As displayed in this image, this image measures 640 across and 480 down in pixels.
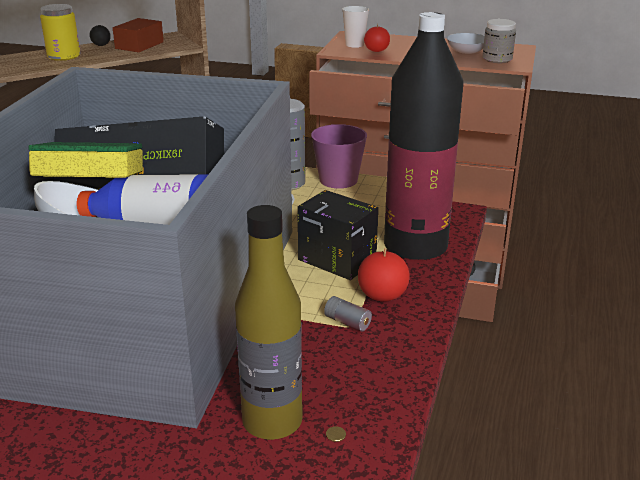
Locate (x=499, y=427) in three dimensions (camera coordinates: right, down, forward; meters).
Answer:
(0.430, 0.449, 1.870)

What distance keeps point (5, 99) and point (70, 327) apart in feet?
11.427

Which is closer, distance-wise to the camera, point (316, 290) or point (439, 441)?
point (316, 290)

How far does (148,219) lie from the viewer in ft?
2.771

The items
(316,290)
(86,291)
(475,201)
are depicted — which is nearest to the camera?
(86,291)

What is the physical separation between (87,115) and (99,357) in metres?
0.442

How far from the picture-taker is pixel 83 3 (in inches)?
175.60

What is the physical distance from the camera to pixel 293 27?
13.751 ft

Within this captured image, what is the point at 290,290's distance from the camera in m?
0.693

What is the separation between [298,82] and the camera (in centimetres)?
332.1

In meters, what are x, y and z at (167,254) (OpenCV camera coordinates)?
(-0.130, 0.012, 0.667)

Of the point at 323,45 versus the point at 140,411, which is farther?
the point at 323,45

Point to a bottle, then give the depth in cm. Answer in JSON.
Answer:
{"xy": [423, 145], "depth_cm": 95.8}

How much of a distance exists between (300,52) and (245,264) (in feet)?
8.237

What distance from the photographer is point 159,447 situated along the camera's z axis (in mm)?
743

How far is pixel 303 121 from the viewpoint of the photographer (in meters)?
1.175

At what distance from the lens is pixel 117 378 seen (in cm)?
75.2

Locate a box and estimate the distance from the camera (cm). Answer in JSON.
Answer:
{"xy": [336, 233], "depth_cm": 97.4}

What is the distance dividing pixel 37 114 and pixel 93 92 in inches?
4.28
